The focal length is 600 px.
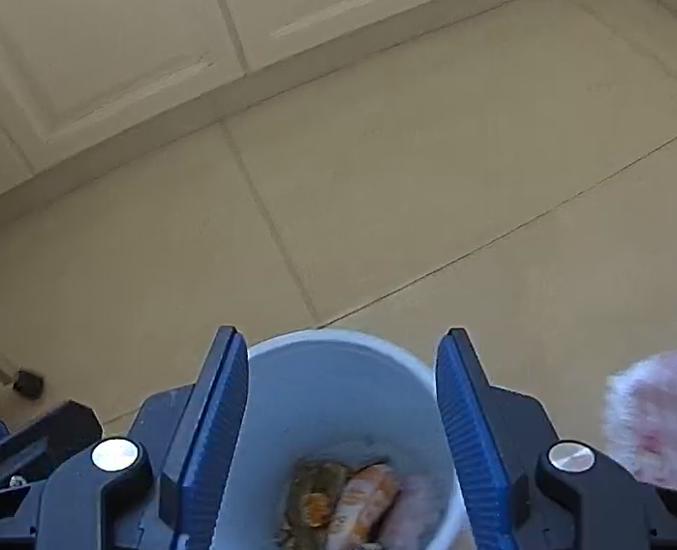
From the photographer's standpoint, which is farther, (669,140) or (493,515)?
(669,140)

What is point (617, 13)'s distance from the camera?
1.079m

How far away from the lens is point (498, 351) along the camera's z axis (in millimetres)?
760

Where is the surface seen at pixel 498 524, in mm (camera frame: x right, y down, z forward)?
(22, 35, 76)

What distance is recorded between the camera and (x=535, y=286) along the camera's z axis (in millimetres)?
799

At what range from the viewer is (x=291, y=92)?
1.101m

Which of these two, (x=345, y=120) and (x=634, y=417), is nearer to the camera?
(x=634, y=417)

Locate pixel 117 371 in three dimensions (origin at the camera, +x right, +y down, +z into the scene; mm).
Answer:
(-325, 149, 840)

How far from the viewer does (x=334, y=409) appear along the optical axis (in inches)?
24.58

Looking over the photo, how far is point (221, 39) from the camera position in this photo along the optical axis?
938 millimetres

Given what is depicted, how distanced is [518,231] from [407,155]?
9.22 inches

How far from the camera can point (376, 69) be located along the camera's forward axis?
109.5cm

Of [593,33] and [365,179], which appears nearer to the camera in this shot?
[365,179]

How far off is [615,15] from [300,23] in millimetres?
668

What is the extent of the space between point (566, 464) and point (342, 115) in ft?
3.322

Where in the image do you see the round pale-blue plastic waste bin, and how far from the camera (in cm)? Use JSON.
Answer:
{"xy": [334, 494], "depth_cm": 64.0}

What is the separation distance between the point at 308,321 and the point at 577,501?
0.767 metres

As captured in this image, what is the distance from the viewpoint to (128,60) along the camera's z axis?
0.896m
